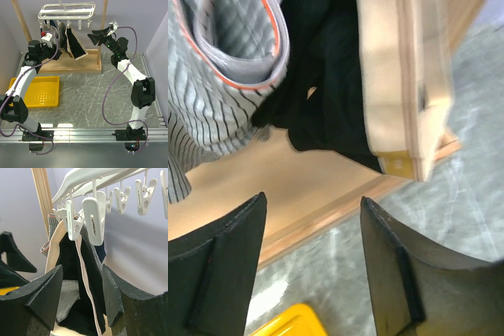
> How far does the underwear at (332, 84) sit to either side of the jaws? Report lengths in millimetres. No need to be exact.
Right 10 millimetres.
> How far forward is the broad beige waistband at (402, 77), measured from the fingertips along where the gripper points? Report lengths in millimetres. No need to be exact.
51 millimetres.
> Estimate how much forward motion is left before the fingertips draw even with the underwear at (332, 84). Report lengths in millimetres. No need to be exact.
65 millimetres.
